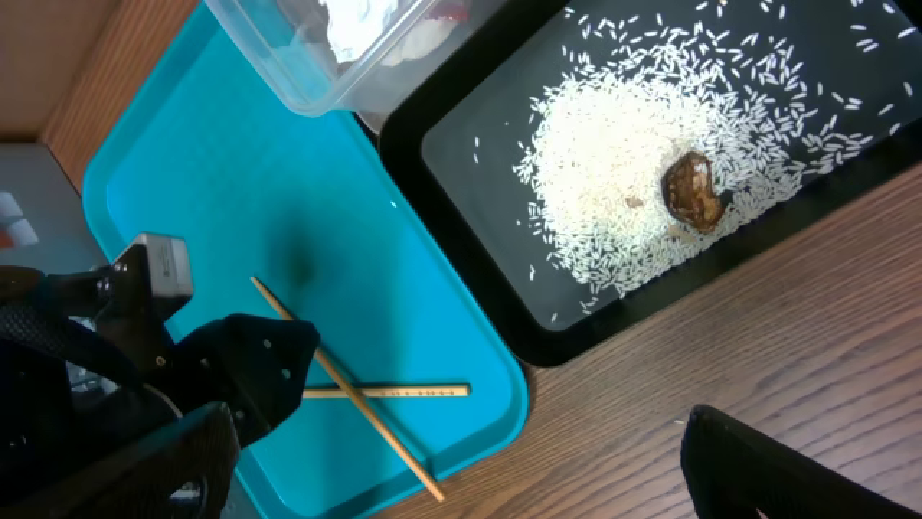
[INFO] the black tray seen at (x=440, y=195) from gripper fingertips: 9.7 inches.
